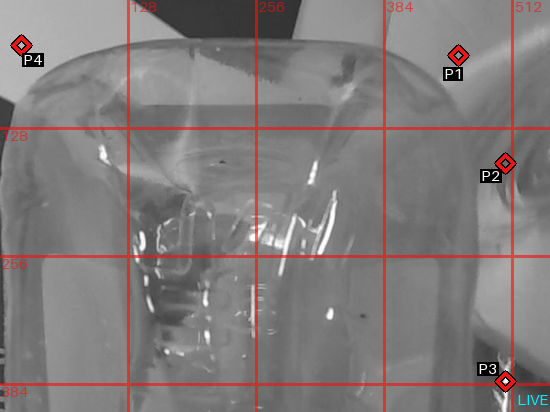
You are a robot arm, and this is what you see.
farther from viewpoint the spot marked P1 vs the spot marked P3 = The spot marked P1
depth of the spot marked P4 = 34.5 centimetres
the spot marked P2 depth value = 44.7 centimetres
